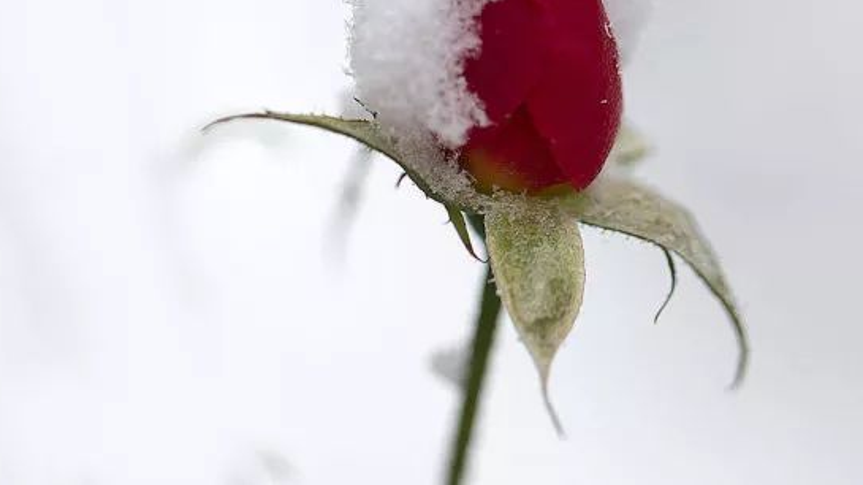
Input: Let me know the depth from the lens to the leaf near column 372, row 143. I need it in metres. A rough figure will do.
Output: Approximately 0.18m.
